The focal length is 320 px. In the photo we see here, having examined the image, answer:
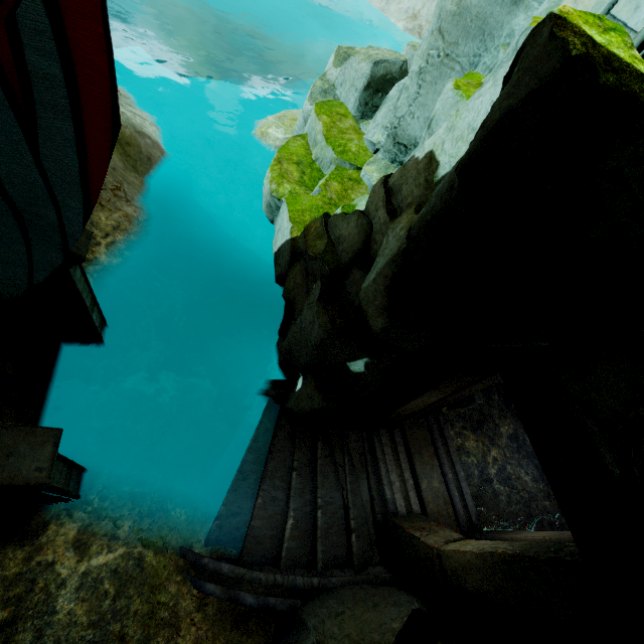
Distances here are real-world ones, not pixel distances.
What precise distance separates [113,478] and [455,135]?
8.91 meters

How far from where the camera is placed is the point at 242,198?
12.8 metres

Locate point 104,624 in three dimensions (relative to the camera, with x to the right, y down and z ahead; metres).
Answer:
(-3.51, 4.87, 5.18)

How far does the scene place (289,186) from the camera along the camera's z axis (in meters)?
9.17

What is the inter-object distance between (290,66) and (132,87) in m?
22.6

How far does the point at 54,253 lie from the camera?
1.89 meters

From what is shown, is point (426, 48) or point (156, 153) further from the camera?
point (156, 153)

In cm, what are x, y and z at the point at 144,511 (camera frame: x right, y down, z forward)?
(-357, 381, 646)

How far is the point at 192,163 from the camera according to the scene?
1285 centimetres

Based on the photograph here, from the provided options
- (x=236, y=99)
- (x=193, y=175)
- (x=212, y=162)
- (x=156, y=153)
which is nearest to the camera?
(x=156, y=153)

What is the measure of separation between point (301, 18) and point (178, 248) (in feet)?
112

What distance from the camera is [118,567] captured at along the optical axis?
226 inches

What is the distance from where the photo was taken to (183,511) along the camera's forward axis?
6.70 meters

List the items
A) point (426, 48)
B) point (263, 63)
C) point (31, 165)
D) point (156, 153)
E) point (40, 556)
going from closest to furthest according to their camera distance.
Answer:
1. point (31, 165)
2. point (40, 556)
3. point (426, 48)
4. point (156, 153)
5. point (263, 63)

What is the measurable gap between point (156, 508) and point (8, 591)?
2.20 m

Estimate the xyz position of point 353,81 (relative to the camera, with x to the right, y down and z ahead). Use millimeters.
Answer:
(1052, -7999, 10688)

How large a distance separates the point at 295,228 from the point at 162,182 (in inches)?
259

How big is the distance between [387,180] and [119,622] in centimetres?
888

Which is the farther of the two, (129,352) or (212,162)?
(212,162)

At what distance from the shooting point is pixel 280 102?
17672 mm

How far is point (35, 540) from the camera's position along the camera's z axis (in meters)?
5.57

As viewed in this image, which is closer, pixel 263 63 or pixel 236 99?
pixel 236 99

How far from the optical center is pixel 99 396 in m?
7.54
